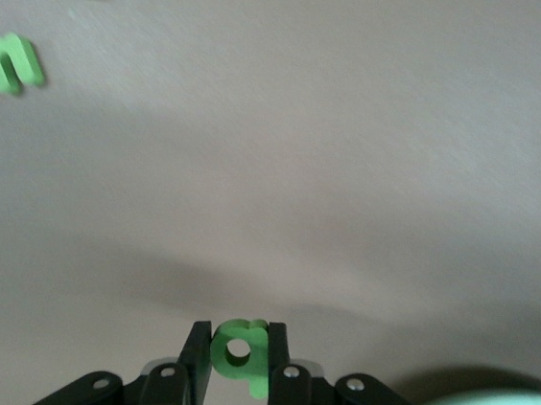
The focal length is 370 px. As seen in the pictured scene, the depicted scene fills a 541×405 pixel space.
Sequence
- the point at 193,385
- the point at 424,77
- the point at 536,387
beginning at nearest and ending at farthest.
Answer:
the point at 193,385
the point at 424,77
the point at 536,387

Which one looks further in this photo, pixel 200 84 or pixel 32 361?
pixel 32 361

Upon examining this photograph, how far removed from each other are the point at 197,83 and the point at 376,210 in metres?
0.118

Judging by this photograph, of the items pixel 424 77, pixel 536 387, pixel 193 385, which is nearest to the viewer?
pixel 193 385

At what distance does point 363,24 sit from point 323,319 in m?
0.161

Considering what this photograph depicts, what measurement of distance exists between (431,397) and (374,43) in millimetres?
208

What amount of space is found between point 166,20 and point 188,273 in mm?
137

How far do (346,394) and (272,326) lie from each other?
5.3cm

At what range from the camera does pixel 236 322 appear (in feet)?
0.487

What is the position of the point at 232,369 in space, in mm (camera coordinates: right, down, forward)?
(-15, 67, 146)

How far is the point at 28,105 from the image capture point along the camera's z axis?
0.202 meters

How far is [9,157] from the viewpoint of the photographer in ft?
0.679

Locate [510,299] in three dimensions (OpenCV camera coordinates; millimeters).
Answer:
(137, 55, 211)

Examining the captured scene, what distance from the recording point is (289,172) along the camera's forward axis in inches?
8.01

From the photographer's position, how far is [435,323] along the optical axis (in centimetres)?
21.5

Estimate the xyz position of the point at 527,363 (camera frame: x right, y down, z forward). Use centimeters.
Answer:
(15.1, 9.5, 21.7)

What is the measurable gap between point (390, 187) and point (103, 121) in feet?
0.527

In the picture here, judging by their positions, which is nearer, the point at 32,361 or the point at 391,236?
the point at 391,236

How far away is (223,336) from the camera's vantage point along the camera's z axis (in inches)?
5.72

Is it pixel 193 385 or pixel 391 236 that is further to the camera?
pixel 391 236

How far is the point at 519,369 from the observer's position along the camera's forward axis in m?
0.218

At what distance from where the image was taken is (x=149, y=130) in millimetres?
202

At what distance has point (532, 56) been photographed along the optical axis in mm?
190
